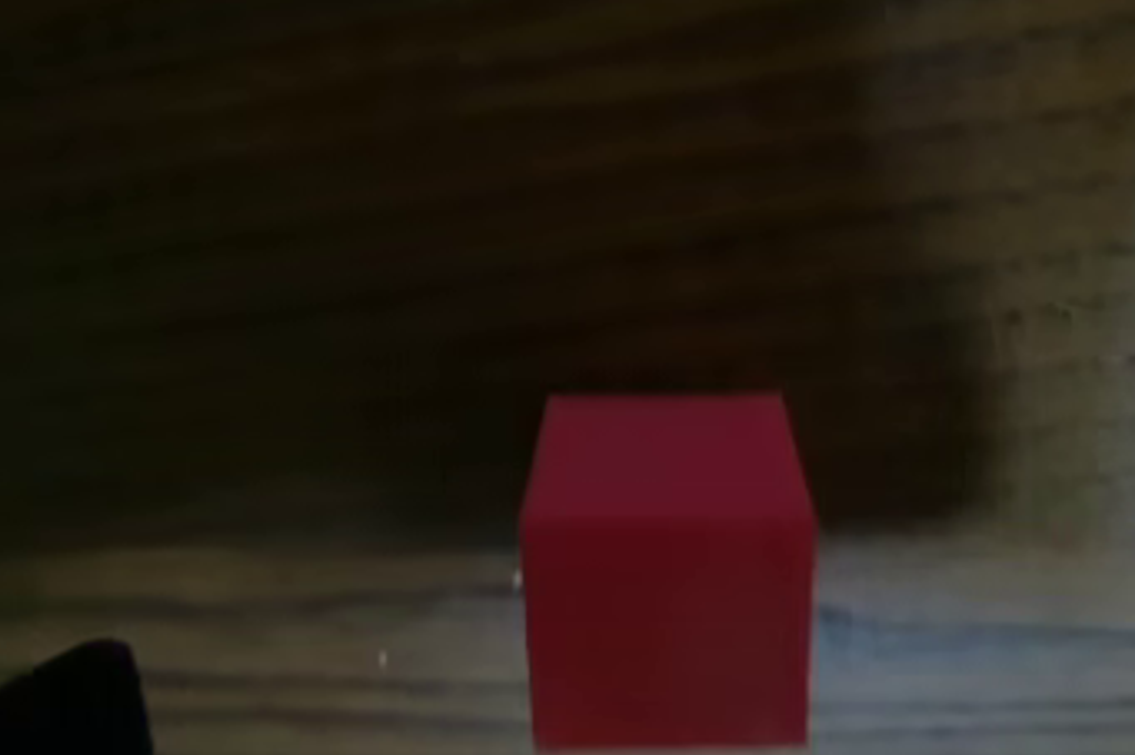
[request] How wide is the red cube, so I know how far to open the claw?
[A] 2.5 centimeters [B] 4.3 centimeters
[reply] A
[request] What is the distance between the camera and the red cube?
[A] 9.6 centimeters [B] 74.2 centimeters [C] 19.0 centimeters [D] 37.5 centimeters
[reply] A
